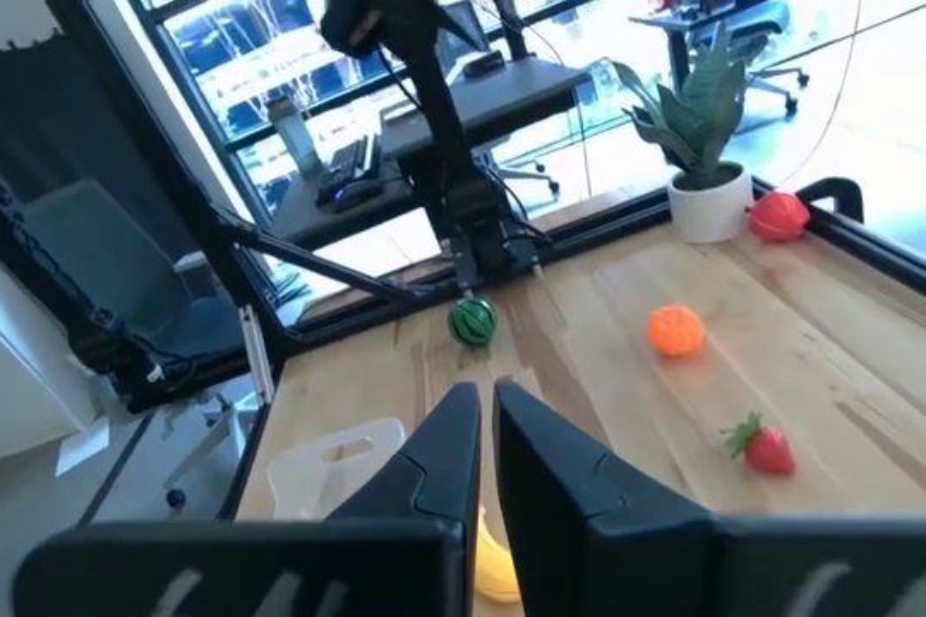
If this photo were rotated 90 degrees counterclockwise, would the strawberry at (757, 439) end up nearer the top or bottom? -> top
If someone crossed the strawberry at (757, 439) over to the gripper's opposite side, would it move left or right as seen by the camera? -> left
